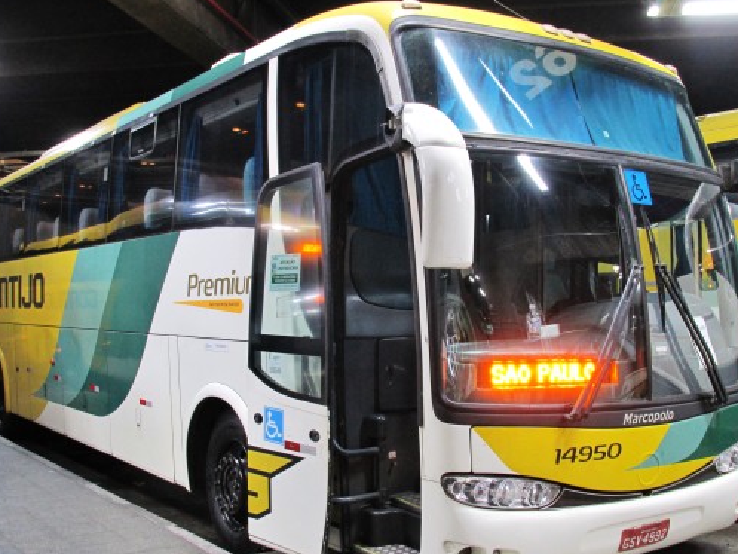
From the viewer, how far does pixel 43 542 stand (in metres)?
5.91

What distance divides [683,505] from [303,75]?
354 centimetres

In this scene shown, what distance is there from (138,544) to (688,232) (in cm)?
450

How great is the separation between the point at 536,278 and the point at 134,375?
4.41 metres

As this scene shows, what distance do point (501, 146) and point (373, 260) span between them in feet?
3.65

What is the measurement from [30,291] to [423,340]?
780 centimetres

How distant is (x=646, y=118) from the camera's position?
16.6 feet

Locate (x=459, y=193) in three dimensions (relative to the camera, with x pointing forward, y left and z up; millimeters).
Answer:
(3626, -421, 385)

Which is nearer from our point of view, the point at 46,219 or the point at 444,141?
the point at 444,141

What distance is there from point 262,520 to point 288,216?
1.99m

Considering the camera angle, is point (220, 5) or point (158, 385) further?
point (220, 5)

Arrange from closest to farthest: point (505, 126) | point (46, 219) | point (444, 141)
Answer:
point (444, 141), point (505, 126), point (46, 219)

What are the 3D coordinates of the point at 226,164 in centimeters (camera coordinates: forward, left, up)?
(604, 109, 86)

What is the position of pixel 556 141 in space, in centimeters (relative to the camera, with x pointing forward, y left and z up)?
(444, -107, 77)

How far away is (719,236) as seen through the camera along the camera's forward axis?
17.0ft

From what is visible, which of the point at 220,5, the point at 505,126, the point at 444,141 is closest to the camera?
the point at 444,141

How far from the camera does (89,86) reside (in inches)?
704

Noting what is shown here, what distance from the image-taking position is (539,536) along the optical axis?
393 centimetres

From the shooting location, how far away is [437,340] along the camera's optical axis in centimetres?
402

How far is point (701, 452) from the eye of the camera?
4.56 m

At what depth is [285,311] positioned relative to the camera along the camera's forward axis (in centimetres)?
501

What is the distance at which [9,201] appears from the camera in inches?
454
